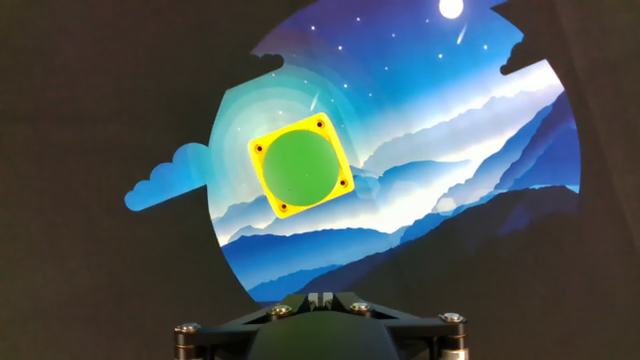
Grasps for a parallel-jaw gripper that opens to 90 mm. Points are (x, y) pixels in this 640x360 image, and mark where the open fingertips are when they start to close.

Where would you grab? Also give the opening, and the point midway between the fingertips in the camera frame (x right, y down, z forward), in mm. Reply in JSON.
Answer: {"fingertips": [[251, 185], [354, 145]], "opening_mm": 88, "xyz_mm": [-17, -17, 357]}

